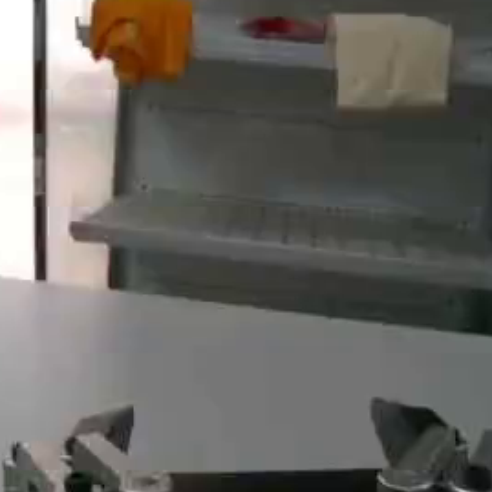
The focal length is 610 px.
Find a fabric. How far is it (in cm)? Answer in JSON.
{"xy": [392, 50], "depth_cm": 103.4}
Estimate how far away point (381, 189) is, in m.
1.462
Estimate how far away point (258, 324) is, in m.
0.588
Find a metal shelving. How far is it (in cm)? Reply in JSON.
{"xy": [322, 238], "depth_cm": 122.8}
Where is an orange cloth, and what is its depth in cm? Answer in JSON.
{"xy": [145, 26], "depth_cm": 105.8}
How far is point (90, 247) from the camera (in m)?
1.797
